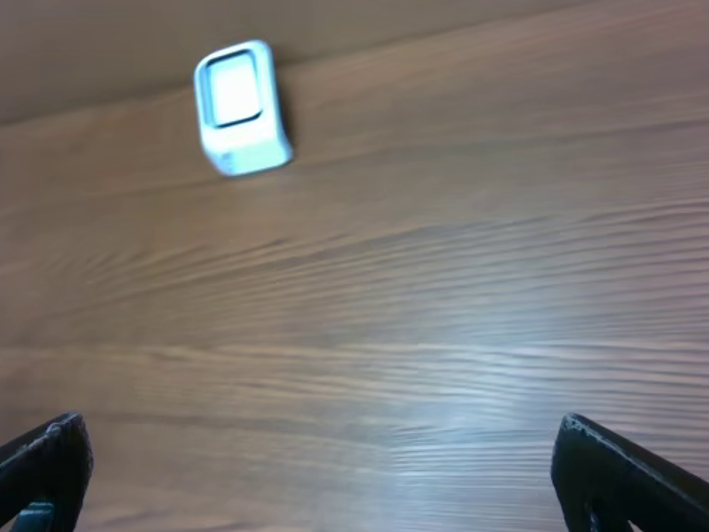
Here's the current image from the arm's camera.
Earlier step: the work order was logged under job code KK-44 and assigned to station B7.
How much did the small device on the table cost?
Can't tell from the photo.

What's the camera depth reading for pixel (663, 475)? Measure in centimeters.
around 7.1 cm

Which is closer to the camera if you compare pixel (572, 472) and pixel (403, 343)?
pixel (572, 472)

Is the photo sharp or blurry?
It is somewhat blurry, with the wood grain and the small device looking soft.

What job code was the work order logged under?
KK-44

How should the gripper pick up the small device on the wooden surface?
Close the jaws gently on its sides, keeping pressure off its flat face.

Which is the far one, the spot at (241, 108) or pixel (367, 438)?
the spot at (241, 108)

